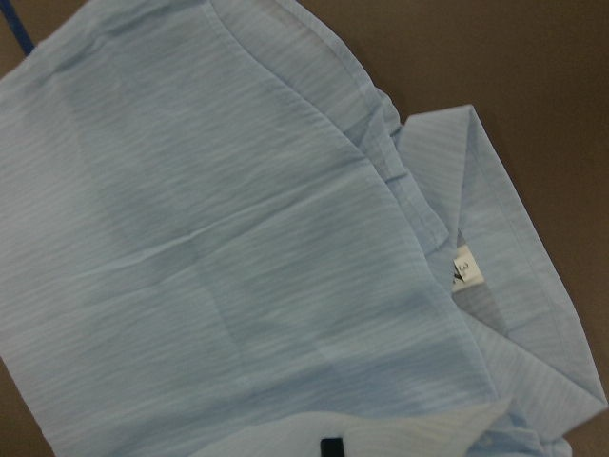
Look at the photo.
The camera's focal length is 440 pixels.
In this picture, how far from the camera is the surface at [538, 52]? roughly 25.9cm
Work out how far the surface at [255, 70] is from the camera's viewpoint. roughly 28.9cm
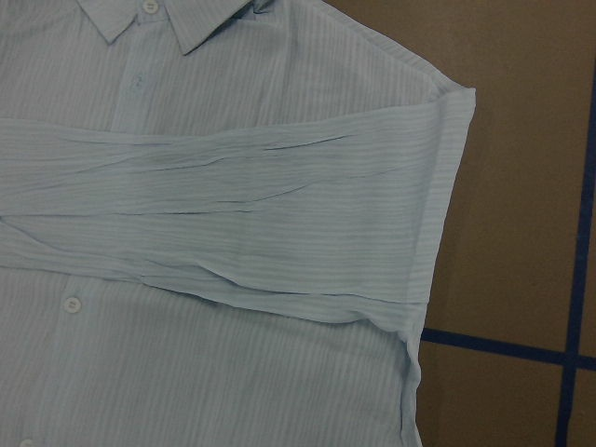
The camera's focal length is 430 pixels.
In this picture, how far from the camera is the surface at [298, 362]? roughly 32.7cm
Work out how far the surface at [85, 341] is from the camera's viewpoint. roughly 33.1cm
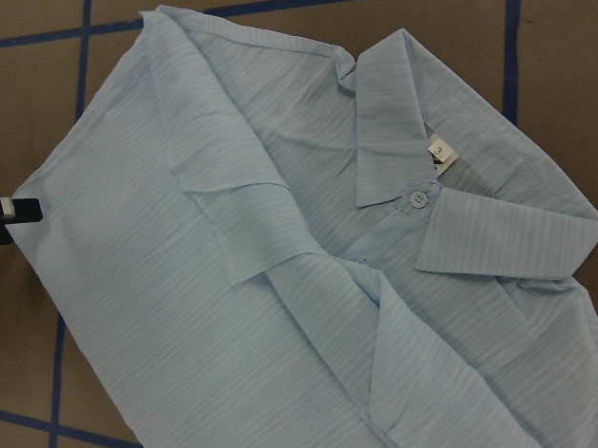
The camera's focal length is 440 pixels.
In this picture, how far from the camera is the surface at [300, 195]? roughly 35.5cm
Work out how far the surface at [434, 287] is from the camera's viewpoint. roughly 32.1cm
